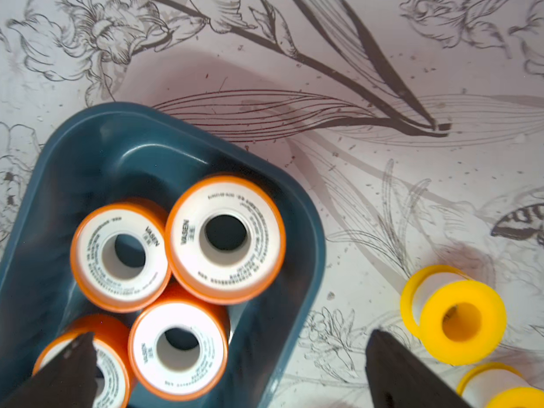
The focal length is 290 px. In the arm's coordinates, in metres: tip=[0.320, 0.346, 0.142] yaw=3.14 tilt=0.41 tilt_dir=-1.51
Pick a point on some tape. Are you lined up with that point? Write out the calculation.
Tape: pixel (226, 276)
Where the gripper would land: (237, 266)
Offset right in the image ≈ -0.008 m
Offset up in the image ≈ -0.006 m
Image right, in the arm's axes = (cos(yaw), sin(yaw)) = (cos(3.14), sin(3.14)) = (-1.000, 0.002)
Image up, in the arm's axes = (-sin(yaw), cos(yaw)) = (-0.002, -1.000)
Move = offset right × image right + offset up × image up = -0.008 × (-1.000, 0.002) + (-0.006) × (-0.002, -1.000) = (0.008, 0.006) m
Target = tip + move = (0.320, 0.346) + (0.008, 0.006) = (0.328, 0.352) m
Distance to move = √(0.008² + 0.006²) = 0.010 m
Lined up (within 0.02 m)? 0.010 < 0.02, so yes
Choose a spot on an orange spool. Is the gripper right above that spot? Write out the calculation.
Orange spool: pixel (179, 372)
Where the gripper would land: (237, 266)
Offset right in the image ≈ -0.038 m
Offset up in the image ≈ -0.067 m
Image right, in the arm's axes = (cos(yaw), sin(yaw)) = (cos(3.14), sin(3.14)) = (-1.000, 0.002)
Image up, in the arm's axes = (-sin(yaw), cos(yaw)) = (-0.002, -1.000)
Move = offset right × image right + offset up × image up = -0.038 × (-1.000, 0.002) + (-0.067) × (-0.002, -1.000) = (0.038, 0.067) m
Target = tip + move = (0.320, 0.346) + (0.038, 0.067) = (0.358, 0.413) m
Distance to move = √(0.038² + 0.067²) = 0.077 m
Lined up (within 0.02 m)? 0.077 ≥ 0.02, so no
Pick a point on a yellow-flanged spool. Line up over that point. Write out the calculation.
Yellow-flanged spool: pixel (453, 309)
Where the gripper would land: (237, 266)
Offset right in the image ≈ 0.152 m
Offset up in the image ≈ -0.038 m
Image right, in the arm's axes = (cos(yaw), sin(yaw)) = (cos(3.14), sin(3.14)) = (-1.000, 0.002)
Image up, in the arm's axes = (-sin(yaw), cos(yaw)) = (-0.002, -1.000)
Move = offset right × image right + offset up × image up = 0.152 × (-1.000, 0.002) + (-0.038) × (-0.002, -1.000) = (-0.152, 0.038) m
Target = tip + move = (0.320, 0.346) + (-0.152, 0.038) = (0.168, 0.384) m
Distance to move = √((-0.152)² + 0.038²) = 0.157 m
Lined up already (within 0.02 m)? 0.157 ≥ 0.02, so no
